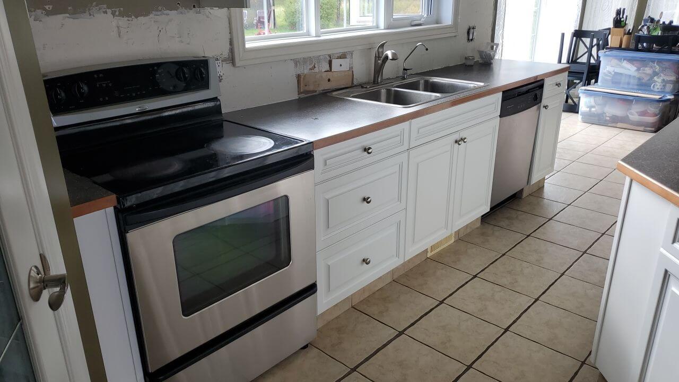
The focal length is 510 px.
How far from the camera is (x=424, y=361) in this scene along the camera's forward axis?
2049 millimetres

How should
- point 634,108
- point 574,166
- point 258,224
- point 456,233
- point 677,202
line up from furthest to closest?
point 634,108 → point 574,166 → point 456,233 → point 258,224 → point 677,202

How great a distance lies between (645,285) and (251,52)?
5.67 feet

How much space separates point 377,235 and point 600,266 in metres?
1.31

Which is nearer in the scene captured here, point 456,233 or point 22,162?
point 22,162

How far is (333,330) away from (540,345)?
865 millimetres

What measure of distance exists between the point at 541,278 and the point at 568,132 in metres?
3.07

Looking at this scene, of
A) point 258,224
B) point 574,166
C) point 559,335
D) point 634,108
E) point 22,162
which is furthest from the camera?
point 634,108

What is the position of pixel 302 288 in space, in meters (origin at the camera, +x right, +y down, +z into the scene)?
(-0.14, 0.38, 1.98)

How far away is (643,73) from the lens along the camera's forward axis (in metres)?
5.09

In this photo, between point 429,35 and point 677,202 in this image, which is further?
point 429,35

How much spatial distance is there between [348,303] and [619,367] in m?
1.12

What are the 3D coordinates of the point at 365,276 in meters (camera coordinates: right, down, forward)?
(0.12, 0.39, 2.34)

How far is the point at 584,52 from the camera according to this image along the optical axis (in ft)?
20.4

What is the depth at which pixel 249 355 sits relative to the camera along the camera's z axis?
183cm

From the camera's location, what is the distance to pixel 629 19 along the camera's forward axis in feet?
21.1

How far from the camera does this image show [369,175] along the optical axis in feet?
7.11

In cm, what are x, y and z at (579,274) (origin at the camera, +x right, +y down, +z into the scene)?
(125, 43, 268)

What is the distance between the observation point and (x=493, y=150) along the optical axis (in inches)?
118

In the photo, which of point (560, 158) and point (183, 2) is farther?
point (560, 158)

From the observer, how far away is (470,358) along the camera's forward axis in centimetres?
206

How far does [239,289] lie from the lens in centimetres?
171

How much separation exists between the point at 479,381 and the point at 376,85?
161 centimetres
